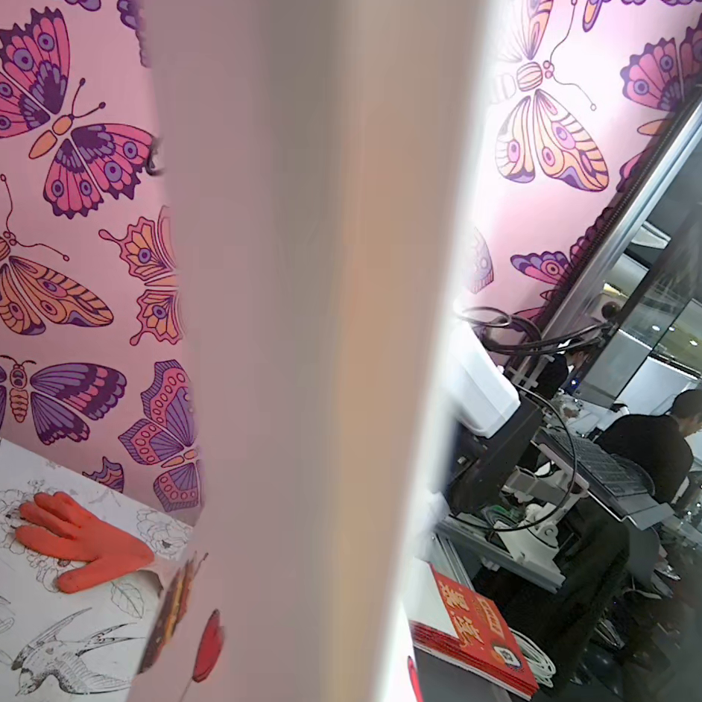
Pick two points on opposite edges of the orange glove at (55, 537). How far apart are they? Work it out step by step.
Actual size ≈ 14.5 cm
Edge pixels: (20, 515), (119, 577)
Size in the image = √((119 - 20)² + (577 - 515)²) = 117 px
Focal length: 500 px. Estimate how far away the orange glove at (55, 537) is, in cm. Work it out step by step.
Distance from the camera = focal length × actual size / size in the image = 500 × 14.5 / 117 = 62.0 cm
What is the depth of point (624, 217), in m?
0.659
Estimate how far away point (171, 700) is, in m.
0.074
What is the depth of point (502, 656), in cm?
83.1
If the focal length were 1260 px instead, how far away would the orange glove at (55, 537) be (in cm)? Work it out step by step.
Distance from the camera = focal length × actual size / size in the image = 1260 × 14.5 / 117 = 156.2 cm
